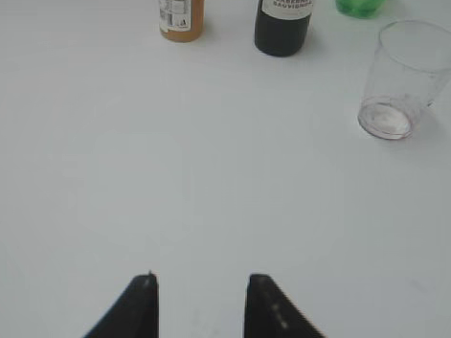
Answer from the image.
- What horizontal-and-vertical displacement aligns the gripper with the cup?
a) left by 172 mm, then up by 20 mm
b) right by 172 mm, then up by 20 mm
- b)
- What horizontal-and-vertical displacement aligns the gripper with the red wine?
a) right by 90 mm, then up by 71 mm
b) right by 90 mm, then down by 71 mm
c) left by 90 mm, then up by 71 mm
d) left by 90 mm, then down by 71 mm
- a)
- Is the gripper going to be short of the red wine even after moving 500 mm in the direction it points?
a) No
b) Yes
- a)
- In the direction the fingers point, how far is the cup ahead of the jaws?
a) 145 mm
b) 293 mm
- b)
